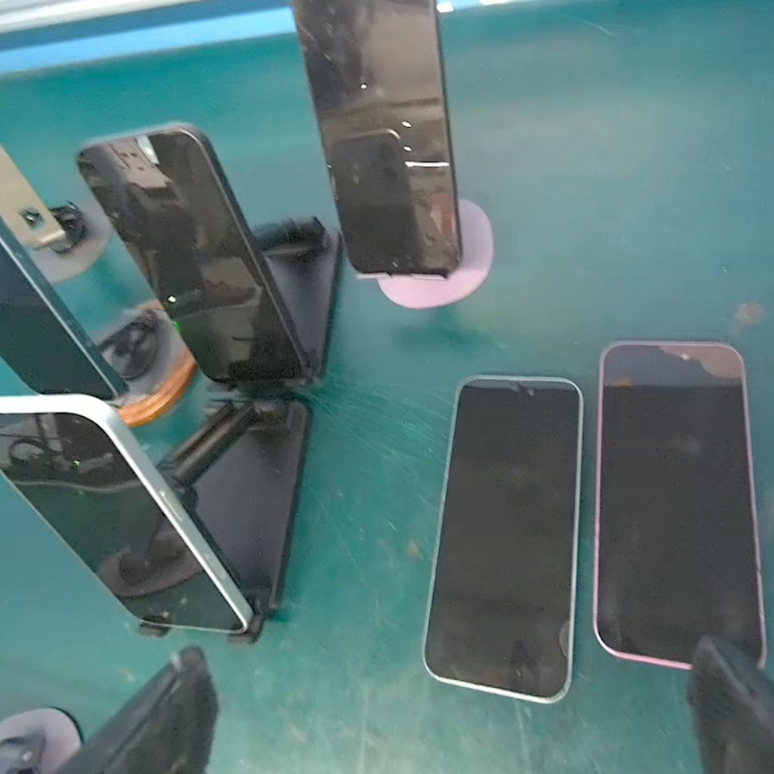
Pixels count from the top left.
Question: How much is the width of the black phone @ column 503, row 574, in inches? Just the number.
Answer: 2.8

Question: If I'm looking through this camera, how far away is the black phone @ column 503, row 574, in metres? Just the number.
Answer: 0.275

